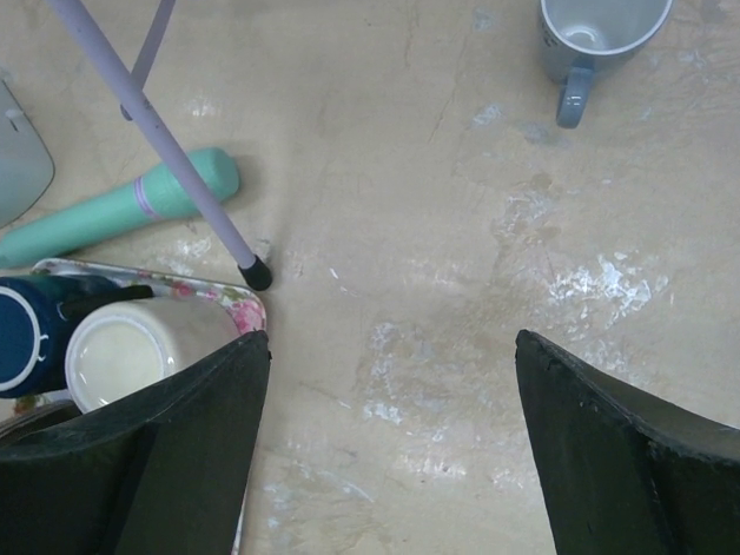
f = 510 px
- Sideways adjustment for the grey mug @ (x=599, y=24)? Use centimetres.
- 14.4 cm right
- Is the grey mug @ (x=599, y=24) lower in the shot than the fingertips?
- no
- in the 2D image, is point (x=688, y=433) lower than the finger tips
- yes
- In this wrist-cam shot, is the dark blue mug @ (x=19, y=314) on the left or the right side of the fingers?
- left
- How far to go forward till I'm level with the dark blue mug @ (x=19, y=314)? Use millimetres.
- 130 mm
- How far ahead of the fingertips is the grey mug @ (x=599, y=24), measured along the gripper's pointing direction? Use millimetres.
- 286 mm
